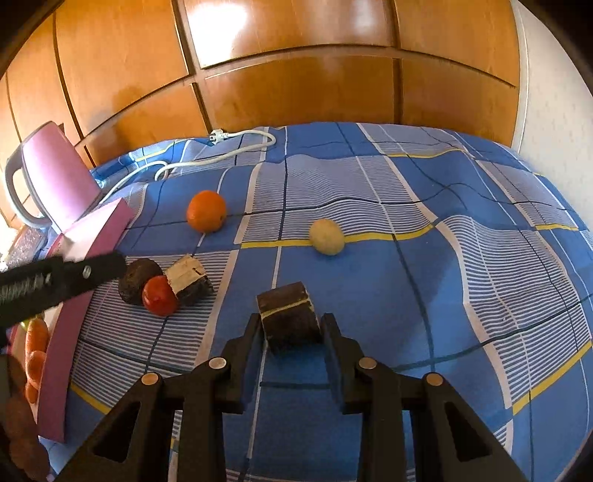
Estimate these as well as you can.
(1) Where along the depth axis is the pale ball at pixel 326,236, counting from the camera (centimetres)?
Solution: Depth: 15.6 cm.
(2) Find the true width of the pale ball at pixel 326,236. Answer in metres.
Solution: Close to 0.023 m.
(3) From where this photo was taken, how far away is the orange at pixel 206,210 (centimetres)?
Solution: I'd say 18.7 cm.
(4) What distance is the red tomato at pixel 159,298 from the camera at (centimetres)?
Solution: I'd say 13.3 cm.
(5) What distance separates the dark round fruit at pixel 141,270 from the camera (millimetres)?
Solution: The camera is 152 mm from the dark round fruit at pixel 141,270.
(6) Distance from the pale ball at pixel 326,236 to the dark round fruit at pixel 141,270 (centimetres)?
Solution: 14.5 cm or so.
